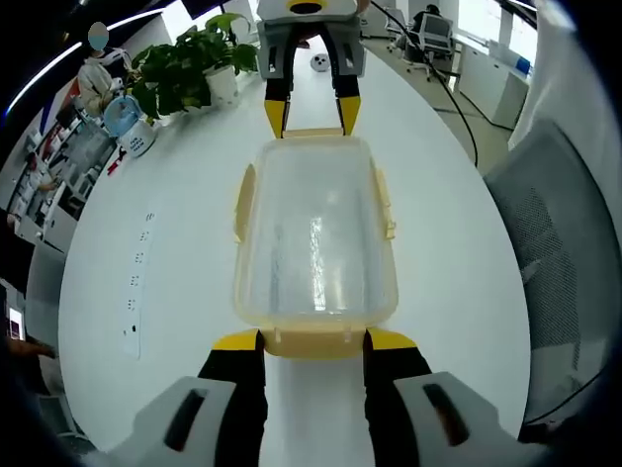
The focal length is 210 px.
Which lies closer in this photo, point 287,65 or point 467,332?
point 287,65

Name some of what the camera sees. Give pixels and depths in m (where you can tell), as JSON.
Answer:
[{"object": "potted plant", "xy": [181, 70]}, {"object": "flat power strip", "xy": [136, 293]}, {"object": "clear plastic container", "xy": [314, 233]}, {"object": "white table", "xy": [171, 233], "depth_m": 0.283}, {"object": "grey mesh chair", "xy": [567, 253]}, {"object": "blue-and-white jug", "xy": [127, 120]}]

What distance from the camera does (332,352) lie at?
0.355 ft

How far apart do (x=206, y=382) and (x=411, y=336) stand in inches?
7.85

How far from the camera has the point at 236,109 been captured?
0.435 metres

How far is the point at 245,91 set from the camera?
485 millimetres

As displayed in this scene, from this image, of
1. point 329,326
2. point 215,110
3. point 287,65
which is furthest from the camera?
point 215,110

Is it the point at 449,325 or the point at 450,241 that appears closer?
the point at 449,325

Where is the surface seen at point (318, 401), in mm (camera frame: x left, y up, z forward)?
(-7, -172, 164)

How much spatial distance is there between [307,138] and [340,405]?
0.269m

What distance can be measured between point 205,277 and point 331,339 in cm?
20.1

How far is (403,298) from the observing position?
0.661 feet

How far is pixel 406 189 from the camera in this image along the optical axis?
10.33 inches

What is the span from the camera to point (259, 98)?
443 mm

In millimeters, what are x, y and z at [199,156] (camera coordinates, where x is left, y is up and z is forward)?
(228, 156, 363)

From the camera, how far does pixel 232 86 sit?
39.9 cm

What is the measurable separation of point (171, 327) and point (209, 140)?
370 mm

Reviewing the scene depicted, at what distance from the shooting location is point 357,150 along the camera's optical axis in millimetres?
186
